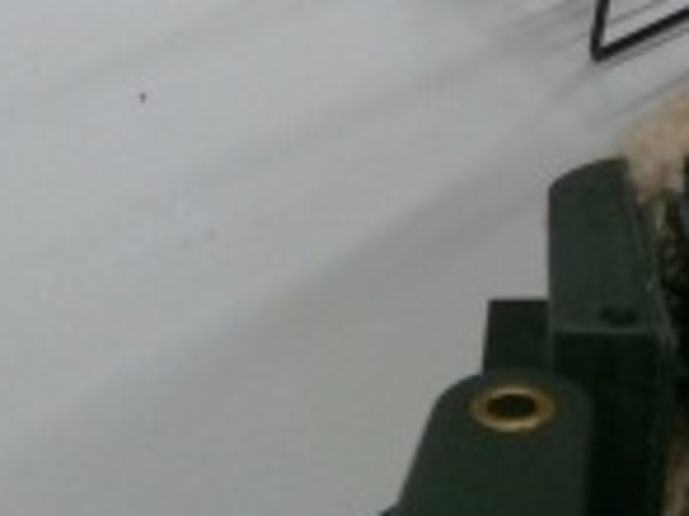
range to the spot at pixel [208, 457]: 25.2 cm
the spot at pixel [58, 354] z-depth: 27.2 cm
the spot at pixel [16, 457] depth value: 25.4 cm
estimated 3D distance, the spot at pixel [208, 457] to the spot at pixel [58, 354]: 4.9 cm
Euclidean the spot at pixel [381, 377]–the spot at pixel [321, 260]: 4.2 cm
